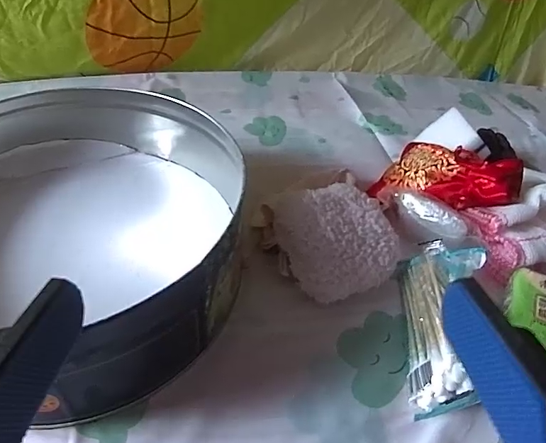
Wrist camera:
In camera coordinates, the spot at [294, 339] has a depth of 0.24 m.
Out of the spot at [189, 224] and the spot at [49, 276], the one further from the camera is the spot at [189, 224].
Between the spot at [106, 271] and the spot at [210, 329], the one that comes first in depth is the spot at [210, 329].
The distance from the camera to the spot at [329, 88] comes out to 0.53 m.
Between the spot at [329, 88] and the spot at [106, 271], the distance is 0.38 m.
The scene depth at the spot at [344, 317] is 0.25 m.
